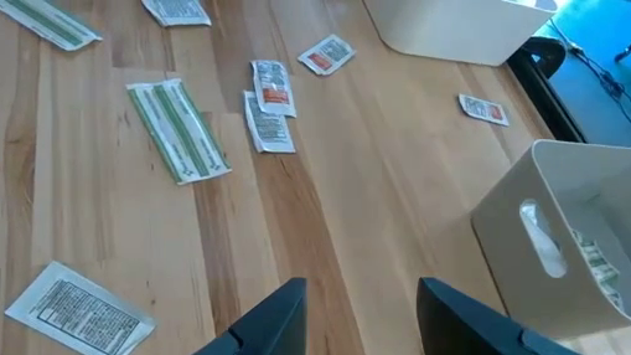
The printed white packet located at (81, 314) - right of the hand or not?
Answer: no
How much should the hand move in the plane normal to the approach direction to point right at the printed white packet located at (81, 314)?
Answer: Left by 14cm, down by 6cm.
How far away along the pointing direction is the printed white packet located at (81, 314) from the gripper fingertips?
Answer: 8cm.
